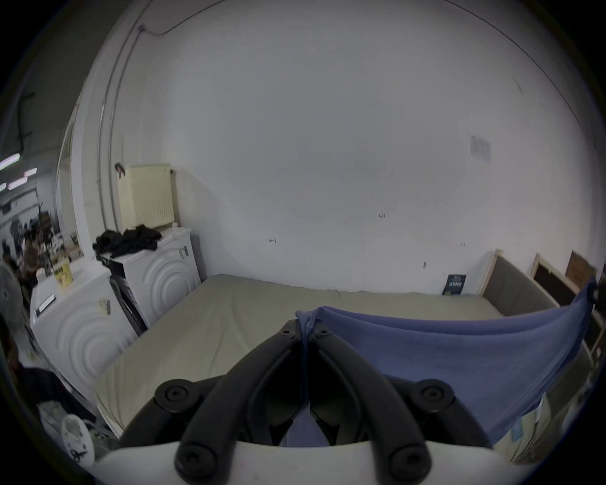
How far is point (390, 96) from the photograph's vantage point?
2.274 ft

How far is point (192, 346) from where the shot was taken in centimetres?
60.0

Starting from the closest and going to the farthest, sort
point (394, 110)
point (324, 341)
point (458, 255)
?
point (324, 341), point (394, 110), point (458, 255)

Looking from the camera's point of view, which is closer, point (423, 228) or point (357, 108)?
point (357, 108)

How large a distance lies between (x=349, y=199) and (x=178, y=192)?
127.7cm

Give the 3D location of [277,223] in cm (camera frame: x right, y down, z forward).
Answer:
(-15.5, -12.1, 108.4)

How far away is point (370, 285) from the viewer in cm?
108.9

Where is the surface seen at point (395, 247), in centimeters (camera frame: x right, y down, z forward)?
(55.2, 2.6, 98.1)

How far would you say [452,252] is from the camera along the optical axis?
2.962ft

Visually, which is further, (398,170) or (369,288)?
(369,288)

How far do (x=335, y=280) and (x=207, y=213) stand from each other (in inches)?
39.66

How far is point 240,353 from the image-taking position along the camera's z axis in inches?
24.08

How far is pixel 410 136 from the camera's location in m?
0.754

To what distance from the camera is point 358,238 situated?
101.2 cm

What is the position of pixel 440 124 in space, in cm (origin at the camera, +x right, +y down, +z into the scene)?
(78.3, -68.0, 67.4)

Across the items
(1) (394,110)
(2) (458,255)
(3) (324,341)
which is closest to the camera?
(3) (324,341)

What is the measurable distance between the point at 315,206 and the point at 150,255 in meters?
0.998

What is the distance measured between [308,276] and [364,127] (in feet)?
3.132

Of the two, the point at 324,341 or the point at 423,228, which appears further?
the point at 423,228

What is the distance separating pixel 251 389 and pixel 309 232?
1.022 m

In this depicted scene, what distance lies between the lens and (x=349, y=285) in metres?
1.120

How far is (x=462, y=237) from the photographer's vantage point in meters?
0.857

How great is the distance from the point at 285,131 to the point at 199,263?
3.940 ft
